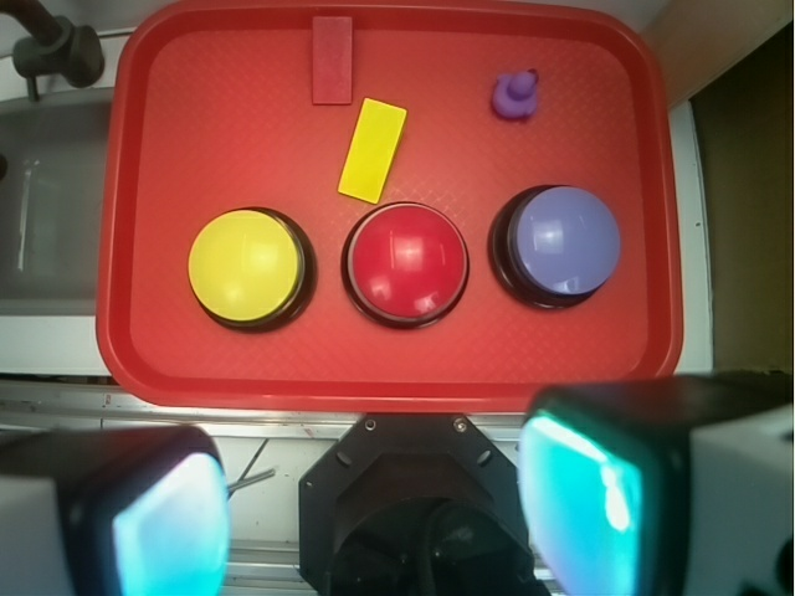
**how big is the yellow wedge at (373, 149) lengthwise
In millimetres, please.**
67 millimetres.

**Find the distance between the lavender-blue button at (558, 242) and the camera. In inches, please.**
10.3 inches.

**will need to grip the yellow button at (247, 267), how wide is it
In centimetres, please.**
7.3 centimetres.

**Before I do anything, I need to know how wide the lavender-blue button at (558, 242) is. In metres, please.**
0.075 metres.

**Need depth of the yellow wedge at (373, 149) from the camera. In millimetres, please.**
284 millimetres.

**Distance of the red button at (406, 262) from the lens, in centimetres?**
26.2 centimetres.

